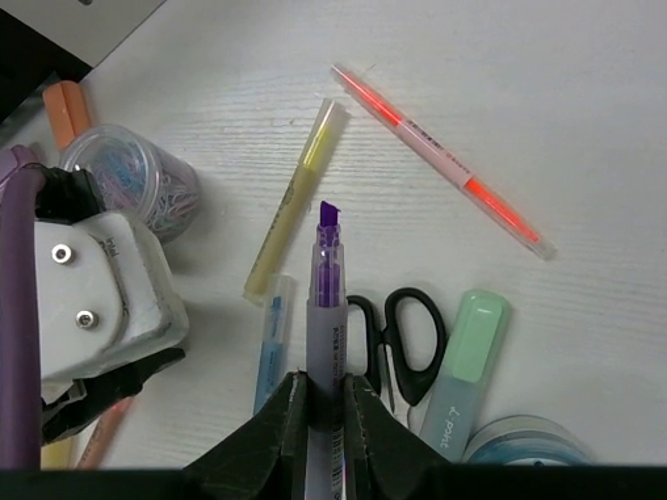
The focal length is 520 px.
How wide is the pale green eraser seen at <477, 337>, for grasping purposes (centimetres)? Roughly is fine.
2 centimetres
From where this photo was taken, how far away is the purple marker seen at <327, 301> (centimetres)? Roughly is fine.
13 centimetres
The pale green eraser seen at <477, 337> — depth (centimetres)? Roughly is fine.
25 centimetres
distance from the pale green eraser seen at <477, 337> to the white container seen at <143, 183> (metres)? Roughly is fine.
0.19 metres
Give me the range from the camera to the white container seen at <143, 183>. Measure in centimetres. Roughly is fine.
27 centimetres
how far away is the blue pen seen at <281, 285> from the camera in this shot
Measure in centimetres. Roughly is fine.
29 centimetres
